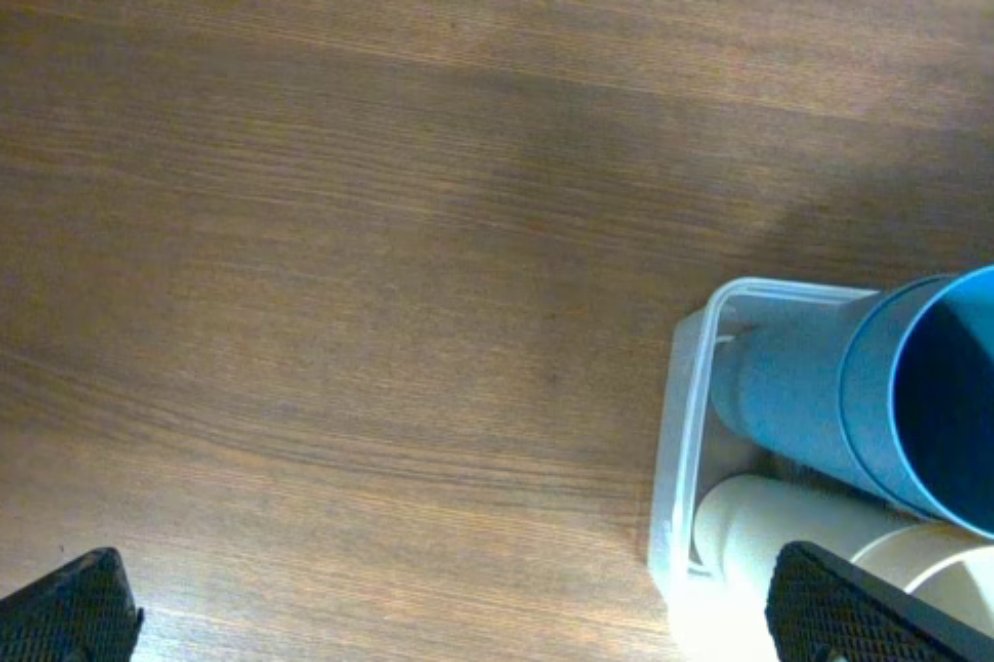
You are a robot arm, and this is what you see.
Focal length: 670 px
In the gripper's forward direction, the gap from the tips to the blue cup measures 7 inches.
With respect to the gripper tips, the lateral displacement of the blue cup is 8 inches right.
